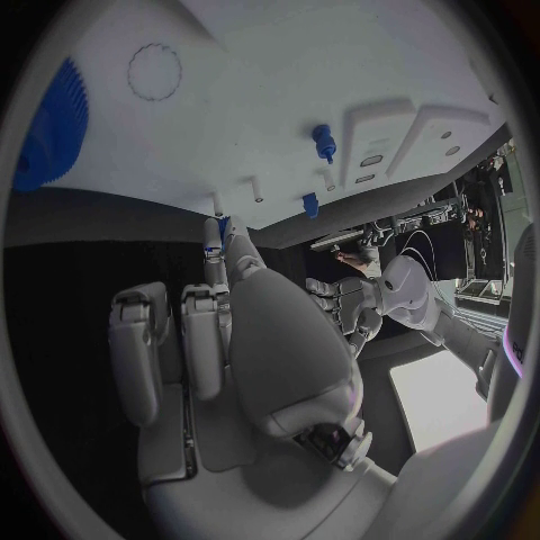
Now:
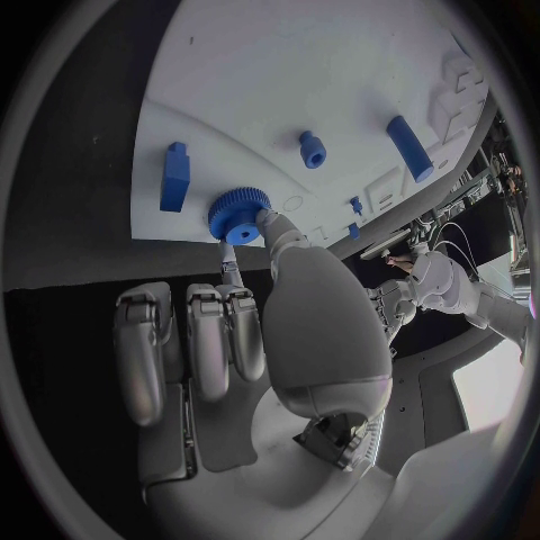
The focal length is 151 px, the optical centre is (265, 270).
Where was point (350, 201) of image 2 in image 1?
[314, 133]
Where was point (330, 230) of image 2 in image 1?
[272, 192]
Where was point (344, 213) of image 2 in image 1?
[300, 162]
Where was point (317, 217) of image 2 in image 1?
[242, 148]
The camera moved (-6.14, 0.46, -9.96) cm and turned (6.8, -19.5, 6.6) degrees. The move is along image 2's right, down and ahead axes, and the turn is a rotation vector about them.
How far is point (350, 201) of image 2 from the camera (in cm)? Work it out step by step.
Same point in image 1: (314, 133)
Lens distortion: too large to triangulate
Depth by eye ≈ 17.6 cm
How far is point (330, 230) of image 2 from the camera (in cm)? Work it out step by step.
Same point in image 1: (272, 192)
Lens distortion: too large to triangulate
Depth by eye ≈ 25.2 cm
